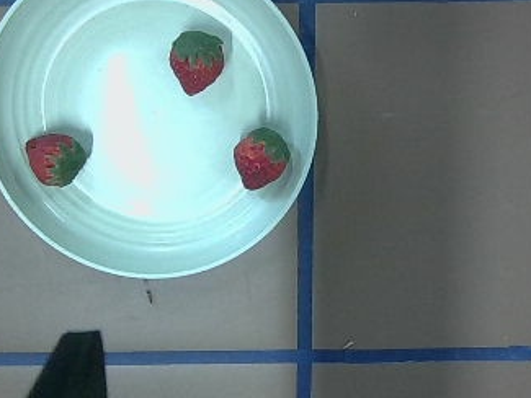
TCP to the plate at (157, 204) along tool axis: 12.4 inches
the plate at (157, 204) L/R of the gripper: Left
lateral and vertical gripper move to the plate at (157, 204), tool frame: Left by 3.7 inches, down by 2.2 inches
